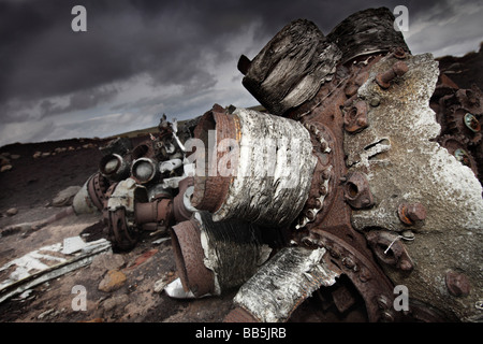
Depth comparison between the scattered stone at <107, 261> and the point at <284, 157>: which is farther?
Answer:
scattered stone at <107, 261>
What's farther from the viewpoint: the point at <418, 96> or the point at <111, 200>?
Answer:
point at <111, 200>
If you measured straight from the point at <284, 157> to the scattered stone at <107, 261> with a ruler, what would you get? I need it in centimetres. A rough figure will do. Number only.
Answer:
95
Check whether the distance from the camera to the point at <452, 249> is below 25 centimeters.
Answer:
No.
